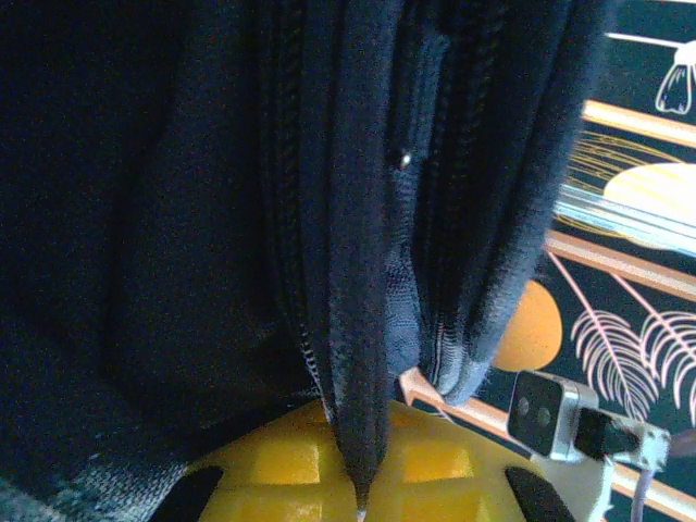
- dist the surface at <621, 114> to the surface at <644, 275> (inches): 13.9
- closest between the surface at <359, 372> and the surface at <644, 275>: surface at <359, 372>
- the surface at <589, 276> distance to camera (inches): 31.0
